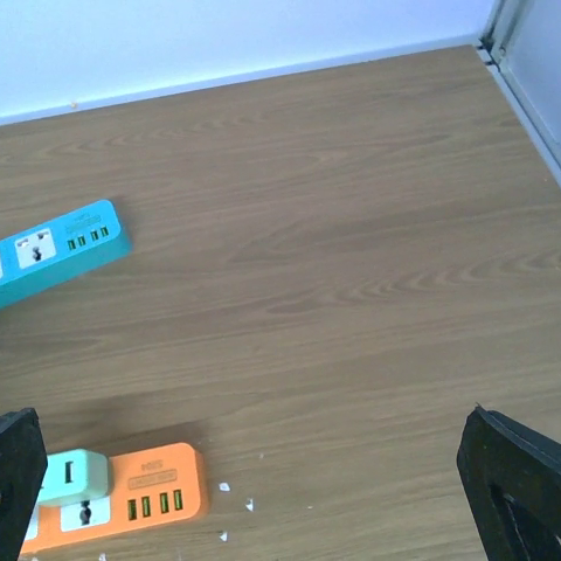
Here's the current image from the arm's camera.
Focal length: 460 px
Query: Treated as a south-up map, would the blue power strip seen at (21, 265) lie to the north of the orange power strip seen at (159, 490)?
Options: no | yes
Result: no
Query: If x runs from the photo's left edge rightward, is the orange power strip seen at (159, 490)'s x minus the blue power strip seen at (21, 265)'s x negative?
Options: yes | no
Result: no
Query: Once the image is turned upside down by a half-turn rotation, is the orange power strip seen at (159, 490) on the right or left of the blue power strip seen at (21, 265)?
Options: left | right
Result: left
